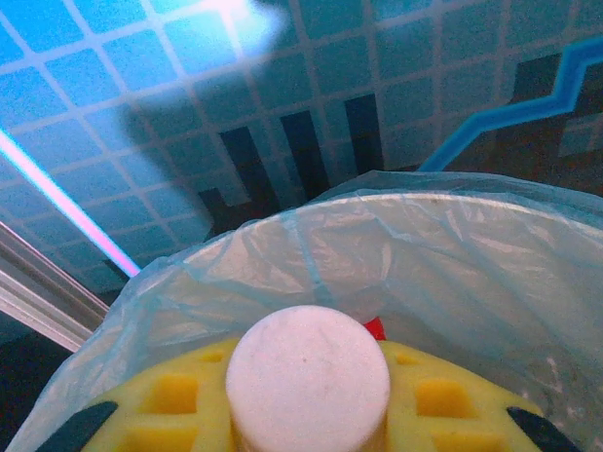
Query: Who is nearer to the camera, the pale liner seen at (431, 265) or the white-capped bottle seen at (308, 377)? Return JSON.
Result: {"estimate": "white-capped bottle"}
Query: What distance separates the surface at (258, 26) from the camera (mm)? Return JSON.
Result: {"estimate_mm": 208}
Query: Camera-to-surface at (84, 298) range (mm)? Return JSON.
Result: {"estimate_mm": 375}
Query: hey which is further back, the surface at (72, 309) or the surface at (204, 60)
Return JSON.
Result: {"estimate": "surface at (72, 309)"}
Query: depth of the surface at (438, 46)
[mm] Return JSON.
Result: {"estimate_mm": 220}
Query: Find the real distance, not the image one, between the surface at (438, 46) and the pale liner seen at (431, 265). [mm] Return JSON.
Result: {"estimate_mm": 136}
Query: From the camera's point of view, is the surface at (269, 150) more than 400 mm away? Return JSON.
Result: {"estimate": false}
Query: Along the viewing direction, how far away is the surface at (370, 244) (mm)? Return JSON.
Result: {"estimate_mm": 173}
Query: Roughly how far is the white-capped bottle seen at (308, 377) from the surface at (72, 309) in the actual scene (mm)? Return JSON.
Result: {"estimate_mm": 370}
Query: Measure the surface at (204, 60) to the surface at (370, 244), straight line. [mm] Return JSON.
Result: {"estimate_mm": 145}
